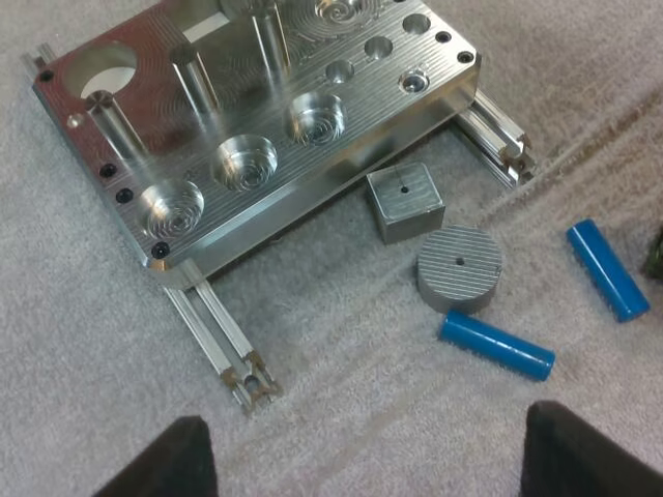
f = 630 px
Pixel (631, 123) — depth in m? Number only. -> 0.436
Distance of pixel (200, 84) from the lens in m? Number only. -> 0.378
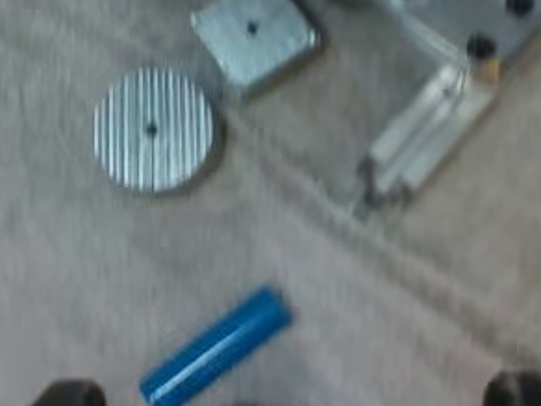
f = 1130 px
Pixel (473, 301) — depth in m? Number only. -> 0.450
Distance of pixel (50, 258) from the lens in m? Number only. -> 0.466
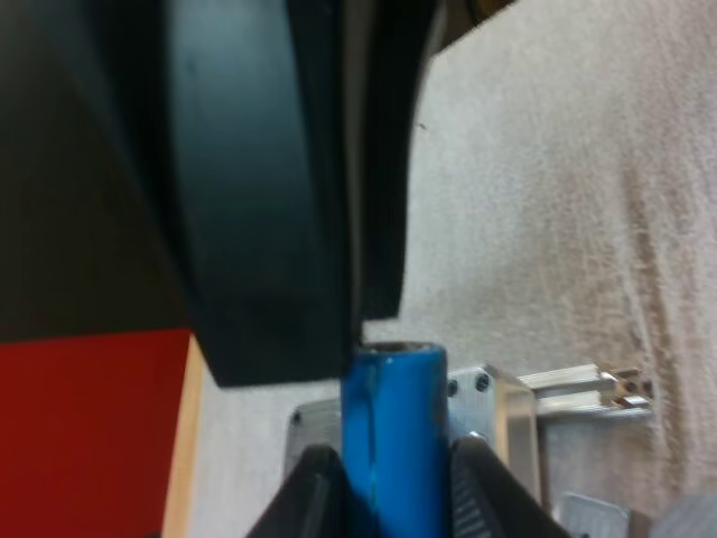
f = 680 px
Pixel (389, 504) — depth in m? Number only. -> 0.090
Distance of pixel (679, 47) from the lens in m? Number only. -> 0.436
